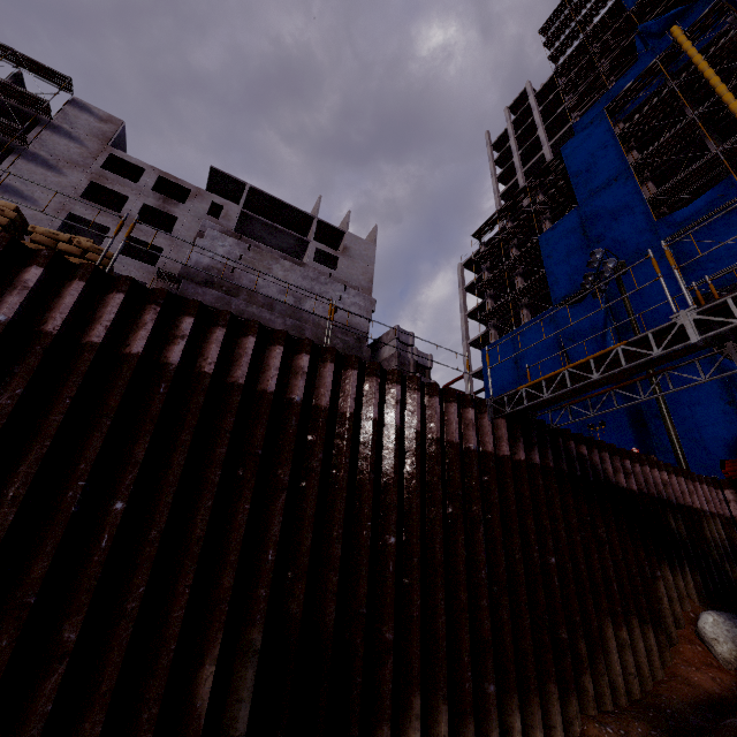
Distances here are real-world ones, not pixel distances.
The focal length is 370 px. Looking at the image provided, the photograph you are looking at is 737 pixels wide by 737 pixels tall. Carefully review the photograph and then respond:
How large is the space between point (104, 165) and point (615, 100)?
4517 cm

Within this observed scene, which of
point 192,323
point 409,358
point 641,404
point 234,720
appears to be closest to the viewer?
point 234,720

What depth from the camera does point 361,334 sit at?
813 centimetres

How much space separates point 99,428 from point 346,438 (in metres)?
3.55

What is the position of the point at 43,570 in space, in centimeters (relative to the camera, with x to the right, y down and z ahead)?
(-353, 219, 400)

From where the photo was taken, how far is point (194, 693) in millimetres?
4242

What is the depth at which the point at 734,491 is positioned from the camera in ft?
42.0

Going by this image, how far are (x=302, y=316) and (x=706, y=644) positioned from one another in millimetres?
11807

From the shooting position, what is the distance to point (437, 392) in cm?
802

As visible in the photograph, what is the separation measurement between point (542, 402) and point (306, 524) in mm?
6058

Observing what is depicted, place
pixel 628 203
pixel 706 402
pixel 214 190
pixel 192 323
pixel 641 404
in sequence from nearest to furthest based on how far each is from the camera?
pixel 192 323 → pixel 706 402 → pixel 641 404 → pixel 628 203 → pixel 214 190

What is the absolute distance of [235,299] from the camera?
722 centimetres

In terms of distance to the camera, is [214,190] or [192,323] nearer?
[192,323]

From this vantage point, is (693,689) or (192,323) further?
(693,689)

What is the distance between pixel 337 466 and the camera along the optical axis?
625cm

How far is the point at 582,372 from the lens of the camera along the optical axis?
677cm

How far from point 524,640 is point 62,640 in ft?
22.9

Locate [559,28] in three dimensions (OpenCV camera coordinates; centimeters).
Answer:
(2483, -4433, 4800)

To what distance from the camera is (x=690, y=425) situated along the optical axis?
19391 millimetres

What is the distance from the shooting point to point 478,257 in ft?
136

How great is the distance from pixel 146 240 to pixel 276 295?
30.8 metres

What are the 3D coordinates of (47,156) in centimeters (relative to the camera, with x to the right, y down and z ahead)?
(-2635, -1746, 3028)

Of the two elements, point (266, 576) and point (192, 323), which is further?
point (192, 323)
